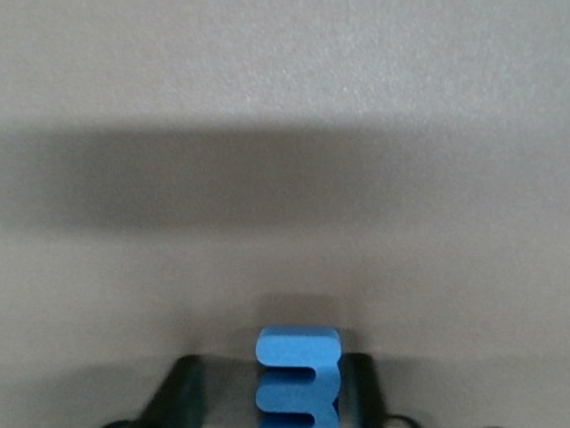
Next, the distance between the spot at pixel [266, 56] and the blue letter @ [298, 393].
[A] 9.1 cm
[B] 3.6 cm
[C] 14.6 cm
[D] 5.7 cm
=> A
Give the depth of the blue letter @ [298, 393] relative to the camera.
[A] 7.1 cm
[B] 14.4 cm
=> B
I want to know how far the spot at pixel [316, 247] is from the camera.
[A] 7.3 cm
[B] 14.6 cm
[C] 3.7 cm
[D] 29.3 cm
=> B
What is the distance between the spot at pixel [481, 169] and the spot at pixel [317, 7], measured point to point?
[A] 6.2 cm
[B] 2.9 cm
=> A
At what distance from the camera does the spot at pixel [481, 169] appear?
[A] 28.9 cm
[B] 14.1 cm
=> B
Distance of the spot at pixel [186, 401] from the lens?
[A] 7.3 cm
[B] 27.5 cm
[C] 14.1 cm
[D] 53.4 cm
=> C
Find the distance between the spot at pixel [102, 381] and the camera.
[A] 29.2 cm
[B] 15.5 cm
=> B
